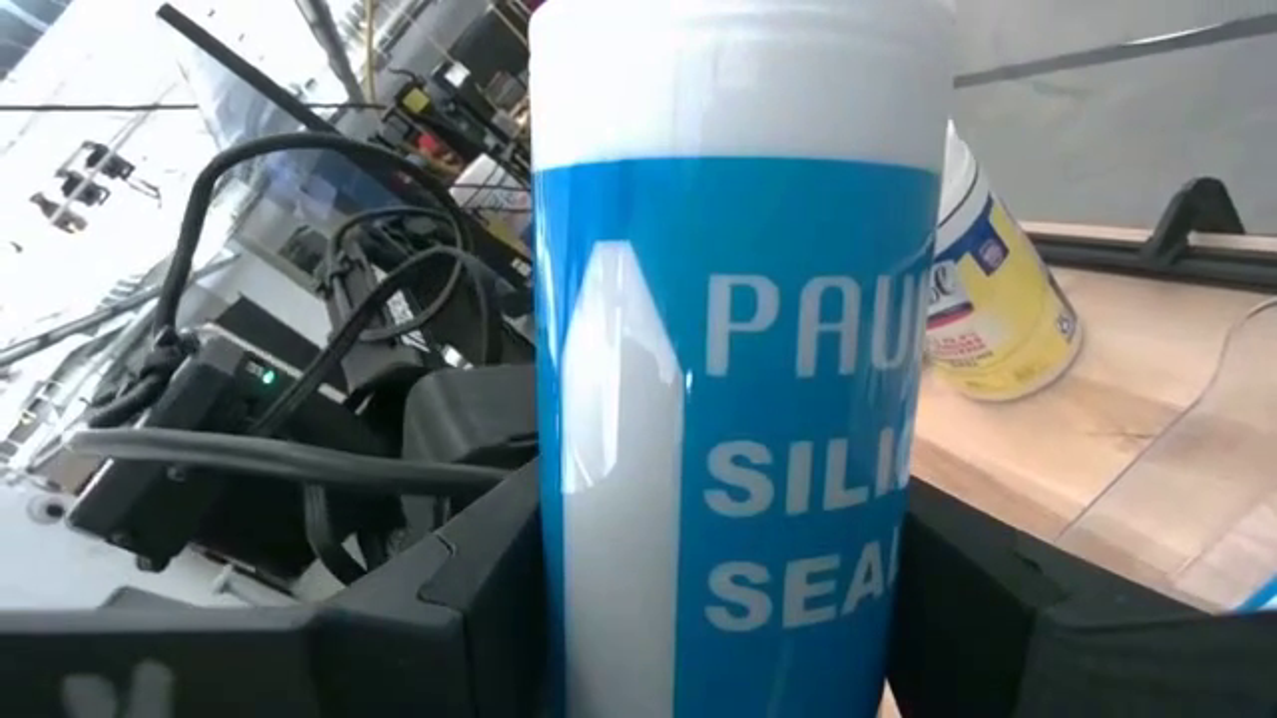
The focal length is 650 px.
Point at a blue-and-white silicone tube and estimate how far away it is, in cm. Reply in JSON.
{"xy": [739, 116], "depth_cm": 5.7}
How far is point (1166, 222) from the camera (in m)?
0.464
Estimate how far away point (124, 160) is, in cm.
366.7
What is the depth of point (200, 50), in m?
0.639
